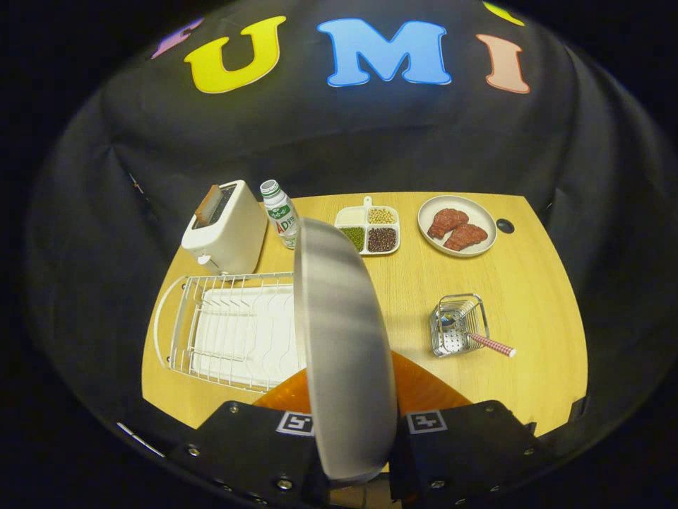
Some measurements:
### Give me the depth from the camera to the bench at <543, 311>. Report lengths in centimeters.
34.0

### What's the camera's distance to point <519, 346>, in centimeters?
31.6

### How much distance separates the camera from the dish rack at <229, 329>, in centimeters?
43.9

